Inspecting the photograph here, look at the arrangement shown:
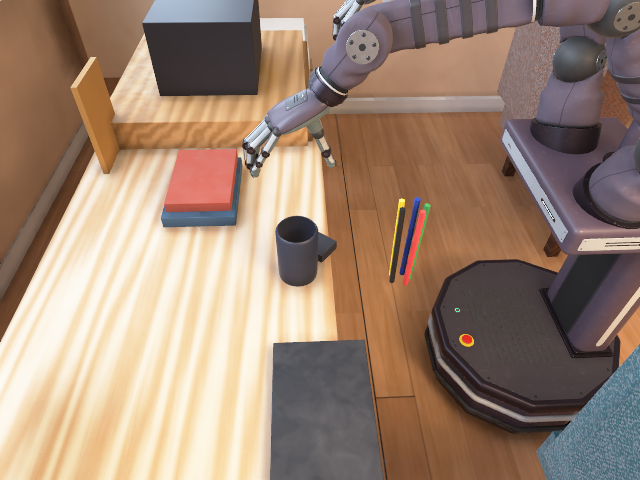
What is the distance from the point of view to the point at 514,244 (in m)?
2.22

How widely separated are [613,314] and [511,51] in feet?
4.35

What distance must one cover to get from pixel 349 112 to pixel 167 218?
6.894ft

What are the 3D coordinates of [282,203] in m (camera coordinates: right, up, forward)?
(-0.099, 0.096, 1.249)

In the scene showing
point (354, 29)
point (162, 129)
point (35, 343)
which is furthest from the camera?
point (162, 129)

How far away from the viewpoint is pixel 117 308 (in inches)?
39.49

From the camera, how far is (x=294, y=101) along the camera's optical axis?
2.428 ft

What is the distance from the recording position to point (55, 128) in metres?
2.46

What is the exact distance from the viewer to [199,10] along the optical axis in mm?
1376

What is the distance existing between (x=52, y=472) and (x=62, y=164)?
2.11 metres

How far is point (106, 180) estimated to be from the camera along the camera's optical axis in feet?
4.30

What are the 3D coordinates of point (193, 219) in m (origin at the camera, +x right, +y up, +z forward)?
(-0.310, 0.050, 1.164)

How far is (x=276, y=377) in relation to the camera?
875 millimetres

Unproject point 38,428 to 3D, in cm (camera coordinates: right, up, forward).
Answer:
(-48.7, -32.6, 82.1)

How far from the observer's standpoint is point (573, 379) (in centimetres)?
145.4

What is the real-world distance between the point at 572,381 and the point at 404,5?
49.65 inches

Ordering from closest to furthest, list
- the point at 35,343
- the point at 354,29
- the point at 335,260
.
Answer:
the point at 354,29
the point at 35,343
the point at 335,260

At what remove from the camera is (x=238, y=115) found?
1388mm

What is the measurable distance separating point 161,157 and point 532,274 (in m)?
1.35

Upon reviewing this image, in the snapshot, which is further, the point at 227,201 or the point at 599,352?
the point at 599,352

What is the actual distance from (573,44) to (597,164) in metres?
0.30

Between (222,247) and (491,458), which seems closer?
(222,247)

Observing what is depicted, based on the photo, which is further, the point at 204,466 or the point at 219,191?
the point at 219,191
